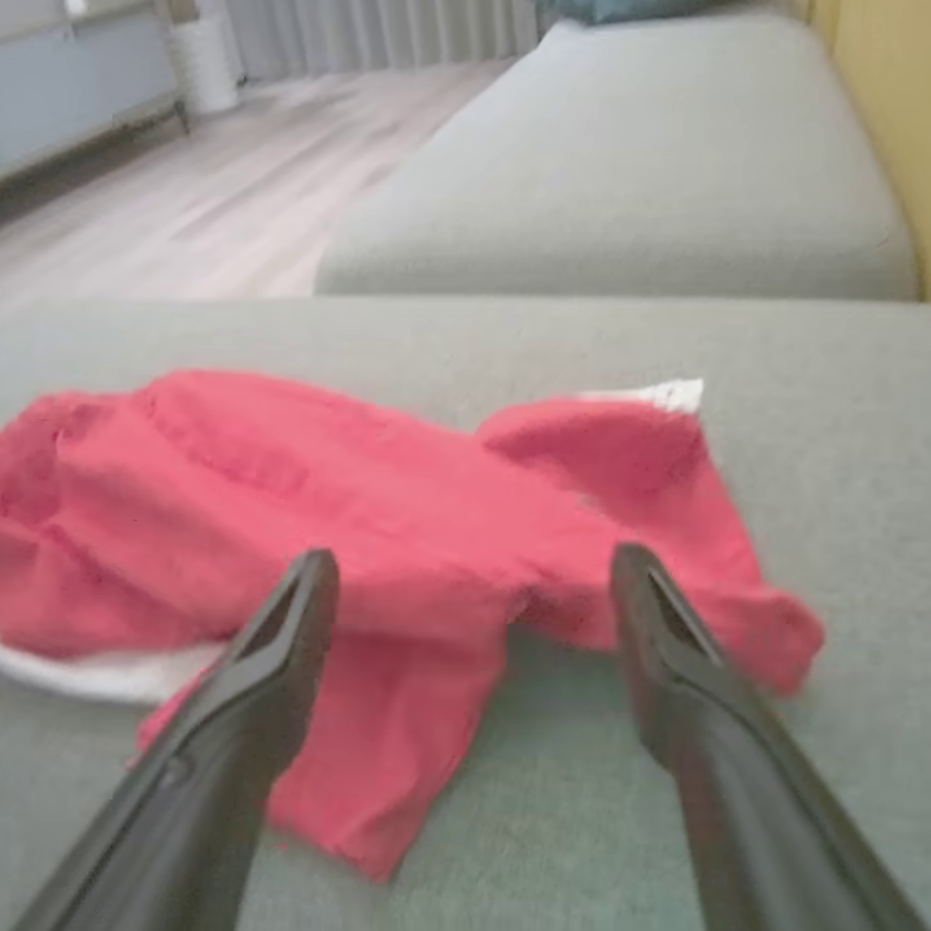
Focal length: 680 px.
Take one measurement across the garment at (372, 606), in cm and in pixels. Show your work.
Physical span ≈ 13.8 cm
Endpoints: (354, 864), (387, 410)
Span in pixels = √((387 − 354)² + (864 − 410)²) = 455 px
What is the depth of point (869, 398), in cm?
30.0
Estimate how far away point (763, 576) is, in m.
0.233
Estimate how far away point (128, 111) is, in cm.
254.9
